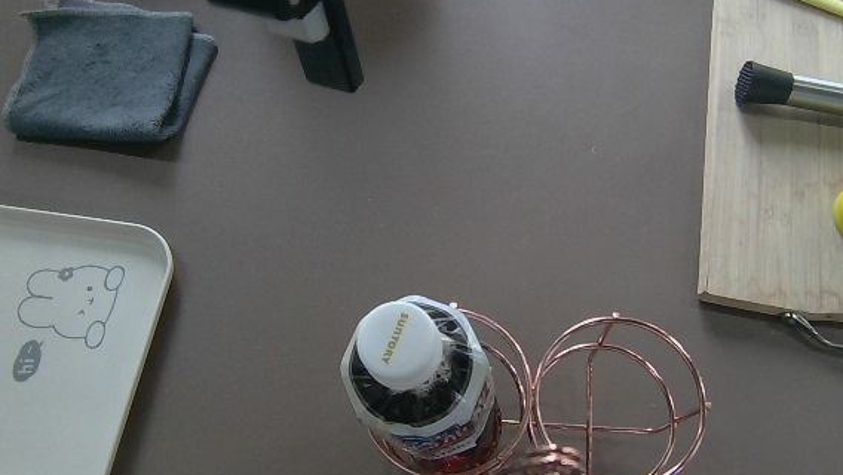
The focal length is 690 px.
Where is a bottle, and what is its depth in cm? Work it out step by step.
Location: (413, 367)
Endpoints: (361, 420), (486, 357)
Apparent size = √((486 - 361)² + (420 - 357)²) = 140 px
Actual size ≈ 6.1 cm
Depth = focal length · actual size / apparent size = 690 · 6.1 / 140 = 30.1 cm
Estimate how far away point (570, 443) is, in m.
0.461
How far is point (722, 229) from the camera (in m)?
0.514
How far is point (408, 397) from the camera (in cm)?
29.0
